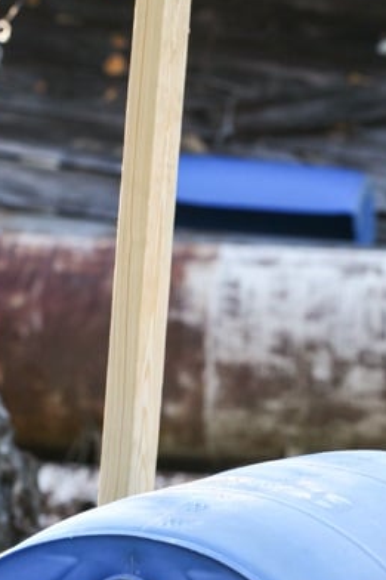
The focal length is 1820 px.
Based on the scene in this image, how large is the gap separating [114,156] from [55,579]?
8359 millimetres

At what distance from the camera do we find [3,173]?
1085cm

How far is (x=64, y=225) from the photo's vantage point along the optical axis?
383 inches

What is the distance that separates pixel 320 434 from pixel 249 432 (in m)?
0.34

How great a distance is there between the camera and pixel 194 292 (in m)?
8.67

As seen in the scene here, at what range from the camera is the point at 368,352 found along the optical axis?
8.66m

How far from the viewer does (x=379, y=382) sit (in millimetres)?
8634

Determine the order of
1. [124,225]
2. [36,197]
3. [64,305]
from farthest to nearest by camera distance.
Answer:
[36,197], [64,305], [124,225]

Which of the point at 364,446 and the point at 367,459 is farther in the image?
the point at 364,446

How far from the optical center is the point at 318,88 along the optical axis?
10.9 metres

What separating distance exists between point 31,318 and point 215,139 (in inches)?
102

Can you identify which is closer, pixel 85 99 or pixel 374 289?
pixel 374 289

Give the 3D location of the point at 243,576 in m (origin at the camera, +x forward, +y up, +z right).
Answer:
(2.44, -0.39, 0.07)

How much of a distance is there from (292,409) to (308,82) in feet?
9.61

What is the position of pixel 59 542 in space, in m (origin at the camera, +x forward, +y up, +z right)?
(2.54, -0.35, -0.19)

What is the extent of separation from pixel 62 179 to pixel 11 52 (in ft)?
3.07

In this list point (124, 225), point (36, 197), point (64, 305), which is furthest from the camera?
point (36, 197)

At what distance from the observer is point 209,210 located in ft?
33.8

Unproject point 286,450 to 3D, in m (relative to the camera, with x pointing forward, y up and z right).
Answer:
(8.61, -0.76, 0.44)

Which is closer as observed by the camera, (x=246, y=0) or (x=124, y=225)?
(x=124, y=225)

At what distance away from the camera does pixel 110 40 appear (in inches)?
435

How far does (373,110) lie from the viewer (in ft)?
35.7

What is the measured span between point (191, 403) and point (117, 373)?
17.6 feet
